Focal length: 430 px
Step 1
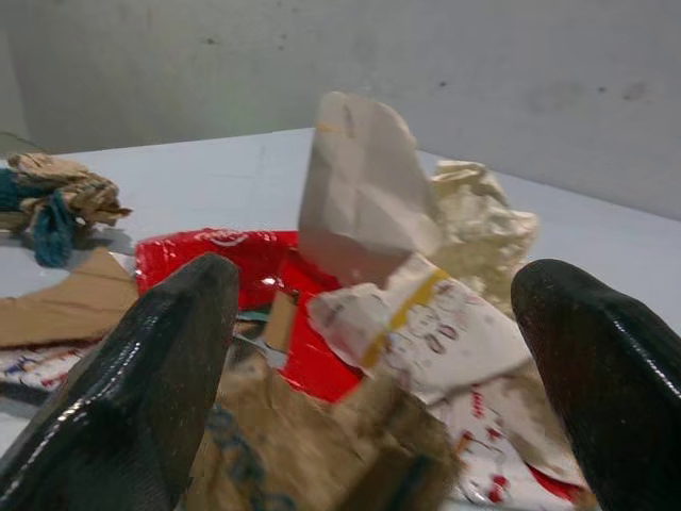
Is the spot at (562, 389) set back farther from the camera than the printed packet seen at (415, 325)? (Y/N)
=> N
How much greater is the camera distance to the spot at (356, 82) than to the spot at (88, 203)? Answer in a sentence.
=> The spot at (356, 82) is more remote from the camera than the spot at (88, 203) by 0.567 metres.
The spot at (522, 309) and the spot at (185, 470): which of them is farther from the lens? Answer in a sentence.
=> Between the spot at (522, 309) and the spot at (185, 470), the greater distance from the camera belongs to the spot at (522, 309).
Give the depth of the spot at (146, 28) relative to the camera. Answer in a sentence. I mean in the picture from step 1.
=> The range from the camera to the spot at (146, 28) is 1.065 metres.
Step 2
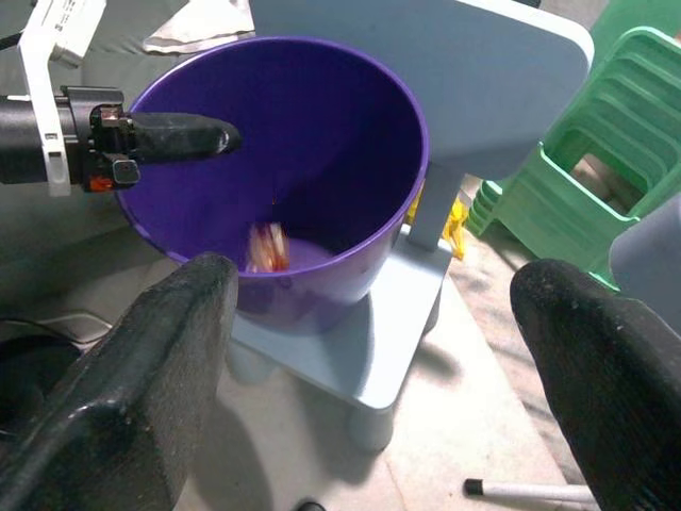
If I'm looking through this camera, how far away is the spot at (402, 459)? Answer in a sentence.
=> The spot at (402, 459) appears at a camera distance of 0.801 metres.
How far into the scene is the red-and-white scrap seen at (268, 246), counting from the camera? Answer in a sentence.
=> The image puts the red-and-white scrap seen at (268, 246) at a depth of 0.546 metres.
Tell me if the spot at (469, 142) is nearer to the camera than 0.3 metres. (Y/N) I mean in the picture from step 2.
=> N
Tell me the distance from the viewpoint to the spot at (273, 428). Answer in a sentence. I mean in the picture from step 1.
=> The spot at (273, 428) appears at a camera distance of 0.111 metres.
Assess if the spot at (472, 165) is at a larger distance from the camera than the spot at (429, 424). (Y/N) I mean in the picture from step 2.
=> N
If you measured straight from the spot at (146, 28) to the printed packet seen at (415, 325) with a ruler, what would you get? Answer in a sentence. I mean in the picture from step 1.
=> The straight-line distance between the spot at (146, 28) and the printed packet seen at (415, 325) is 1.161 metres.
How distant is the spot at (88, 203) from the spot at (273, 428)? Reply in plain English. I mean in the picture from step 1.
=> Straight-line distance, the spot at (273, 428) to the spot at (88, 203): 0.231 metres.
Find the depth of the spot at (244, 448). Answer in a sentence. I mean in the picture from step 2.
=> The range from the camera to the spot at (244, 448) is 0.811 metres.
